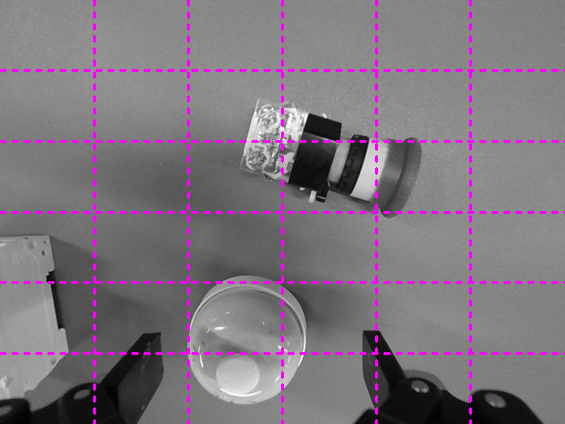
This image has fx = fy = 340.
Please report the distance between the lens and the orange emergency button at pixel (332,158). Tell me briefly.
Looks like 14.8 centimeters.

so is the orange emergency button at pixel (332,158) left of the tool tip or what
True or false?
False.

